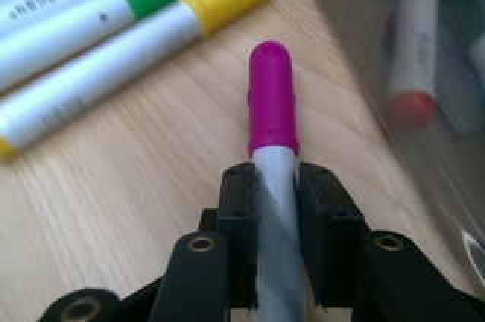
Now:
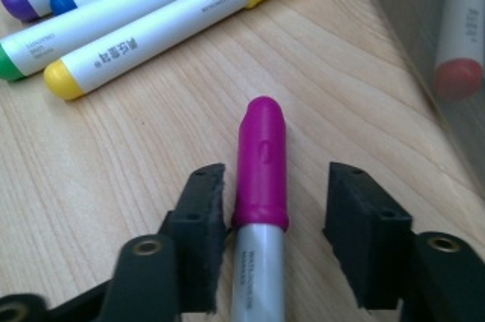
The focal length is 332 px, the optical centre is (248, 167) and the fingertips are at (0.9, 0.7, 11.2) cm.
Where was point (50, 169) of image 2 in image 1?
out of view
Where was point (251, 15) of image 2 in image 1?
[205, 45]
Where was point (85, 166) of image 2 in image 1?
[18, 227]
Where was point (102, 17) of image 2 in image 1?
[27, 54]
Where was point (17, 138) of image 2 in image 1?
out of view
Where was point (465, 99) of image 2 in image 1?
[418, 128]
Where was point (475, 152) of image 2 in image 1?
[428, 184]
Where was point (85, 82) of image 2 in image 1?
[19, 142]
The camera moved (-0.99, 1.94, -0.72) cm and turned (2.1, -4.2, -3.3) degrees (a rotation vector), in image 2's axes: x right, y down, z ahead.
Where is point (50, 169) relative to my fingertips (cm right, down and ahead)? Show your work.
In image 1: out of view, so can't triangulate
Estimated depth ~ 11.8 cm
Right of the camera = (x - centre x) * depth / focal length = (50 - 248) * 11.8 / 332 = -7.0 cm
Down from the camera = (y - centre y) * depth / focal length = (169 - 167) * 11.8 / 332 = 0.1 cm
Offset = (right, down, depth) - fingertips = (-7.0, 0.1, 11.8) - (0.9, 0.7, 11.2) = (-7.9, -0.6, 0.6) cm
Is that point where the fingertips would close? no
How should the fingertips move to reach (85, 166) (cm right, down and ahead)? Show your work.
In image 1: (18, 227)
Lens distortion: small
With the camera's turn undone = (18, 227) rotated by (-2.1, 4.2, 3.3) degrees = (48, 224)
Parallax in y = 224 - 166 = 58 px
Pixels from centre = 224 - 167 = 57 px
Depth = (focal length * move down - pixels from centre * move ahead) / parallax = (332 * 1.94 - 57 * (-0.72)) / 58 = (644.08 - (-41.04)) / 58 = 685.12 / 58 = 11.8 cm
Right of the camera = (x - centre x) * depth / focal length = (85 - 248) * 11.8 / 332 = -5.8 cm
Down from the camera = (y - centre y) * depth / focal length = (166 - 167) * 11.8 / 332 = 0.0 cm
Offset = (right, down, depth) - fingertips = (-5.8, 0.0, 11.8) - (0.9, 0.7, 11.2) = (-6.7, -0.7, 0.6) cm
Is that point where the fingertips would close? no
